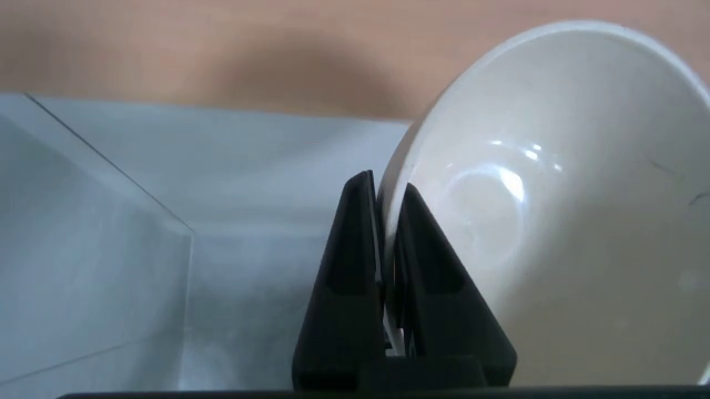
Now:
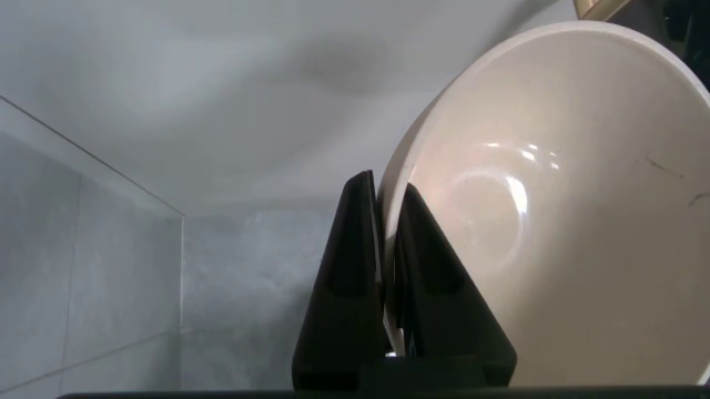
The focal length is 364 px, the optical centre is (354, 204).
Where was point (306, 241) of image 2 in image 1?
[301, 249]
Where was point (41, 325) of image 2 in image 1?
[43, 326]
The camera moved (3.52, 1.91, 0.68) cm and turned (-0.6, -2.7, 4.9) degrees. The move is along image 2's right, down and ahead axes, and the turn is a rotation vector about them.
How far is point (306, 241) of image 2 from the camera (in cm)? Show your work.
Same point in image 1: (301, 249)
Lens distortion: small
Without the rotation = (301, 249) rotated by (0.6, 2.7, -4.9) degrees = (322, 249)
Parallax in x = 322 - 306 = 16 px
Pixels from centre = 322 - 354 = -32 px
Depth = (focal length × move right - pixels from centre × move ahead) / parallax = (364 × 3.52 - (-32) × 0.68) / 16 = (1281.28 - (-21.76)) / 16 = 1303.04 / 16 = 81.4 cm
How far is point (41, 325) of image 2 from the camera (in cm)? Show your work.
Same point in image 1: (43, 326)
Lens distortion: small
Without the rotation = (43, 326) rotated by (0.6, 2.7, -4.9) degrees = (83, 342)
Parallax in x = 83 - 41 = 42 px
Pixels from centre = 83 - 354 = -271 px
Depth = (focal length × move right - pixels from centre × move ahead) / parallax = (364 × 3.52 - (-271) × 0.68) / 42 = (1281.28 - (-184.28)) / 42 = 1465.56 / 42 = 34.9 cm
